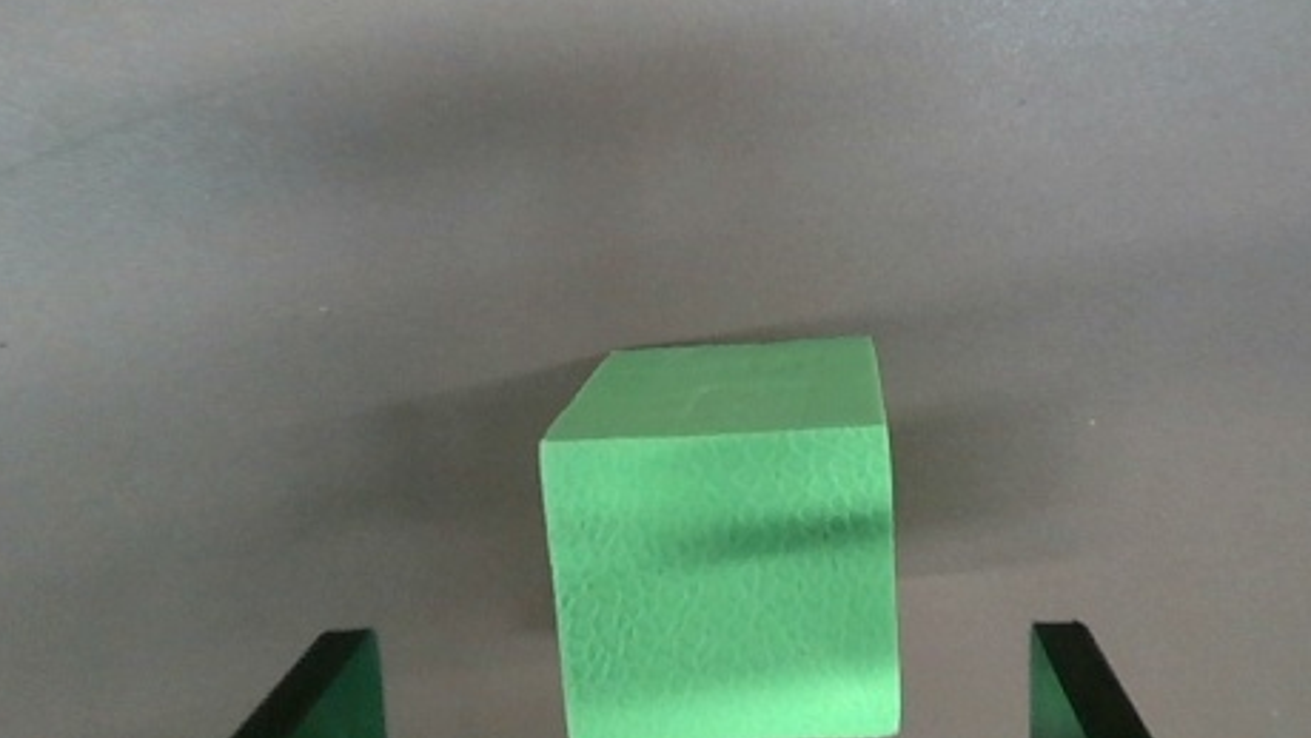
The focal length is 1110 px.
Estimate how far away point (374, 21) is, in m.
0.235
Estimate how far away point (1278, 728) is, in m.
0.266
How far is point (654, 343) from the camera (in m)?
0.249
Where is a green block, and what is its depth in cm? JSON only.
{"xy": [713, 477], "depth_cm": 19.4}
